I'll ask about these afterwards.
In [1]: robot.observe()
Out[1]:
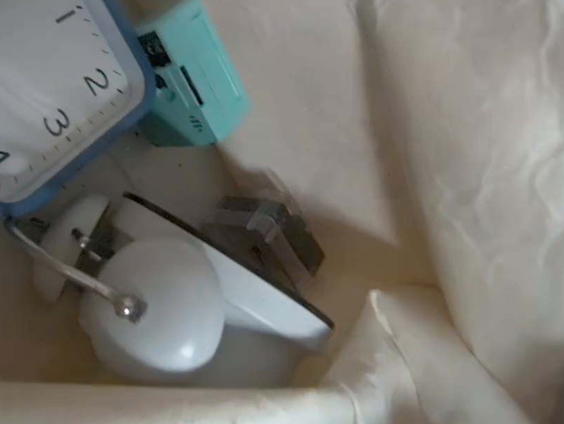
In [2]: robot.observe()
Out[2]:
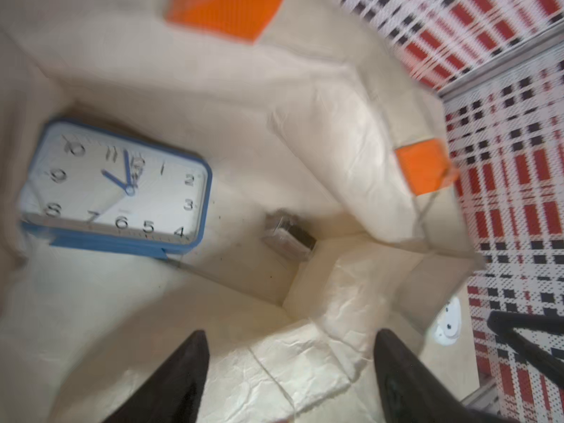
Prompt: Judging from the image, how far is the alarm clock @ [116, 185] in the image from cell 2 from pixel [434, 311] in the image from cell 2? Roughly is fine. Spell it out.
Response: Twenty-nine centimetres.

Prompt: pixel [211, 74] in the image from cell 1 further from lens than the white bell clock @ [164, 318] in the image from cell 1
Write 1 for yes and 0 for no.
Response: 1

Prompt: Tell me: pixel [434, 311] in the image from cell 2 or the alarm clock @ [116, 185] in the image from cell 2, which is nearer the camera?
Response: Pixel [434, 311] in the image from cell 2.

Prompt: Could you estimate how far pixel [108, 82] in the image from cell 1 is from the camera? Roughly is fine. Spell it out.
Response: Twenty-one centimetres.

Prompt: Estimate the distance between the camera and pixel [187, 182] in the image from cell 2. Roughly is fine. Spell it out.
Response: Twenty-seven centimetres.

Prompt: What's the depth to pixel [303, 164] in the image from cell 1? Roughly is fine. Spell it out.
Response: Twenty-eight centimetres.

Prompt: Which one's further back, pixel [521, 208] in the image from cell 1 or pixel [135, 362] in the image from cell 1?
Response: Pixel [521, 208] in the image from cell 1.

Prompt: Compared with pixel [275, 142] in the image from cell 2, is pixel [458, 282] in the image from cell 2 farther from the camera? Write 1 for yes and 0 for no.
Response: 0

